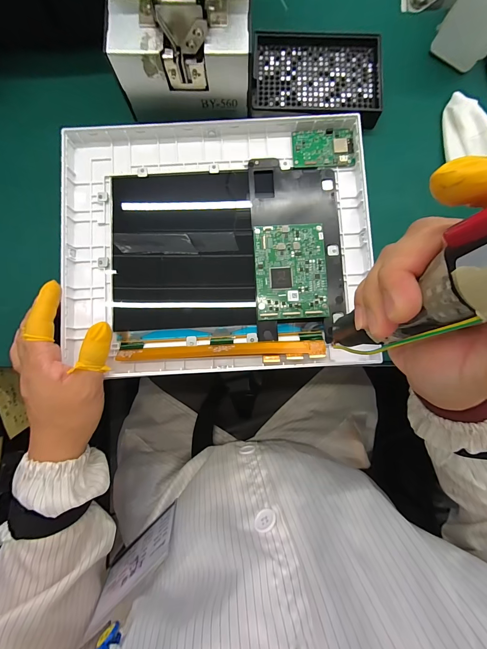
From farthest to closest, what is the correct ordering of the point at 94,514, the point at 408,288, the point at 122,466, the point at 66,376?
the point at 122,466
the point at 94,514
the point at 66,376
the point at 408,288

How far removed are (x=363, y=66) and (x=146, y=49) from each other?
0.231m

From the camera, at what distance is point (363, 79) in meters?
0.312

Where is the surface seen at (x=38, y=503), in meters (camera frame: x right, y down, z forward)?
(-0.163, 0.142, 0.227)

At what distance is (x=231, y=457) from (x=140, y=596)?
13.7cm

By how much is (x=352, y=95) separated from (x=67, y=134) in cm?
30.4

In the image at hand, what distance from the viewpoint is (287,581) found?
0.193 m

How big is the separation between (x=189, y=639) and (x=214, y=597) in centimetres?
2.4

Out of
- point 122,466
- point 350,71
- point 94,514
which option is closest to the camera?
point 94,514

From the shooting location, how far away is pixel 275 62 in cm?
31.3

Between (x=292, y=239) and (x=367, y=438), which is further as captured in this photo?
(x=367, y=438)

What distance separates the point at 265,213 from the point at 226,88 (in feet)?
0.391

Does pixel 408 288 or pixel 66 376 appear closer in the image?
pixel 408 288

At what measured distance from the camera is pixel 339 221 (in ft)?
0.965

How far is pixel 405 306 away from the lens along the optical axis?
5.29 inches

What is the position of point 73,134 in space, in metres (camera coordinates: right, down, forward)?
(-0.175, -0.197, 0.295)

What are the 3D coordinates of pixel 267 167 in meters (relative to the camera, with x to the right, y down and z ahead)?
(0.025, -0.164, 0.298)

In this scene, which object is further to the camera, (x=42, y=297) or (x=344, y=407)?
(x=344, y=407)

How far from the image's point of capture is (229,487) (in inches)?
11.36

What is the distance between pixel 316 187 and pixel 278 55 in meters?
0.159

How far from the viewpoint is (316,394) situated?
1.505 feet

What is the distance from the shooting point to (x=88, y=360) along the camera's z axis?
0.249 m

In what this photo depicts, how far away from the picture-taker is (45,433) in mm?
244
